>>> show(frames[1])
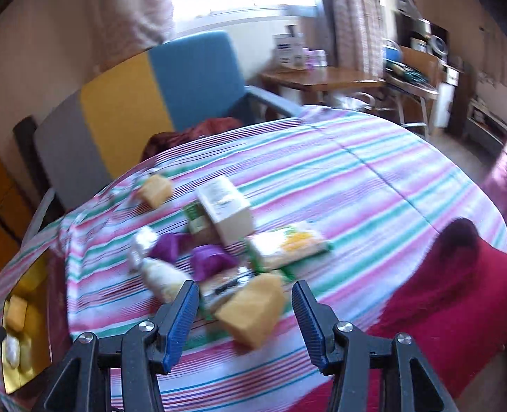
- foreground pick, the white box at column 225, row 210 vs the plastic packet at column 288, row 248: The plastic packet.
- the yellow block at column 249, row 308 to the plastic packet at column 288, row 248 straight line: 0.089 meters.
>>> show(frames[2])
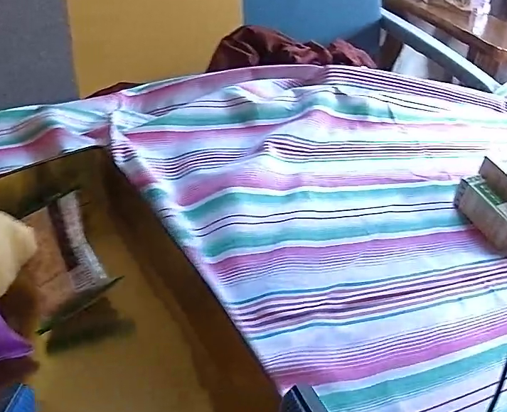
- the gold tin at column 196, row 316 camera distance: 0.243 meters.
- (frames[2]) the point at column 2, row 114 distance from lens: 0.433 meters.
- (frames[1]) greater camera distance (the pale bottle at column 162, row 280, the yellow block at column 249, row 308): The pale bottle.
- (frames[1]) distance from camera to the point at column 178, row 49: 0.738 meters.
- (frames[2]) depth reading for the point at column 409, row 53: 1.462 meters.
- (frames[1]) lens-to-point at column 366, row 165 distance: 0.385 meters.
